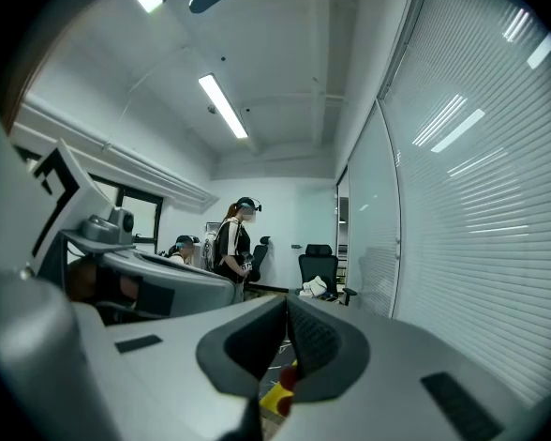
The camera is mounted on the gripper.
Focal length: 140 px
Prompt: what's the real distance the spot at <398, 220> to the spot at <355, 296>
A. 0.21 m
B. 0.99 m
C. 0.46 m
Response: B

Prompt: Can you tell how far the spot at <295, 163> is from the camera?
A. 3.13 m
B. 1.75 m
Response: A

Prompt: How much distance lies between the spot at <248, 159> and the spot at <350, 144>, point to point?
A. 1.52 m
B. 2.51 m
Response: B

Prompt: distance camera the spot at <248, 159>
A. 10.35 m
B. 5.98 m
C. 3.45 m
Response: C

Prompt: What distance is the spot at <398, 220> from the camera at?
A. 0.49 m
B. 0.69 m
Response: B

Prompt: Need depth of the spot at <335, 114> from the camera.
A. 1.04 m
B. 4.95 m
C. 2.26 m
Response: C

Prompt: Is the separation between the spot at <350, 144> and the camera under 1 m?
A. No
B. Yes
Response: A

